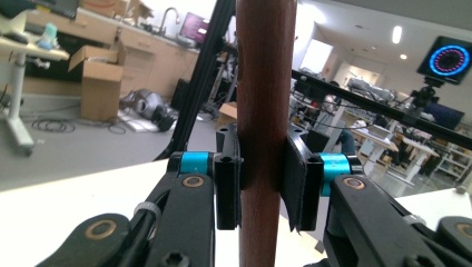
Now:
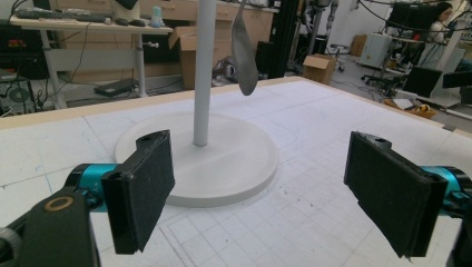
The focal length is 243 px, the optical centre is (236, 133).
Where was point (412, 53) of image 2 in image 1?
[311, 116]
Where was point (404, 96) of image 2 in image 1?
hidden
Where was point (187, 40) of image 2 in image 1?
[93, 66]
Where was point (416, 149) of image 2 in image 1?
out of view
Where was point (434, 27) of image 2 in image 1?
[327, 99]
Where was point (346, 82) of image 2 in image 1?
hidden
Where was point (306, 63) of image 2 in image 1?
[222, 111]
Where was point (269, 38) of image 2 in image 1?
[191, 77]
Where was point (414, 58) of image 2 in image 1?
[312, 120]
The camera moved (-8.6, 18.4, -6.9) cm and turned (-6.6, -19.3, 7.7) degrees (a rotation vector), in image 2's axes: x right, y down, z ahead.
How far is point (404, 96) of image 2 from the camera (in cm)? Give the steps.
In image 1: hidden, so can't triangulate
Depth ~ 279.6 cm
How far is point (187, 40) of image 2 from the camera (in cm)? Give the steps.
In image 1: (93, 66)
Lens distortion: small
Corrected for the turn = (93, 66) rotated by (6.6, 19.3, -7.7) degrees = (177, 59)
Shift in y = 59 - 40 = 19 px
Pixels from centre = 59 - 133 = -74 px
Depth = (focal length * move down - pixels from centre * move ahead) / shift = (243 * 18.4 - (-74) * (-6.9)) / 19 = (4471.2 - 510.6) / 19 = 3960.6 / 19 = 208.5 cm
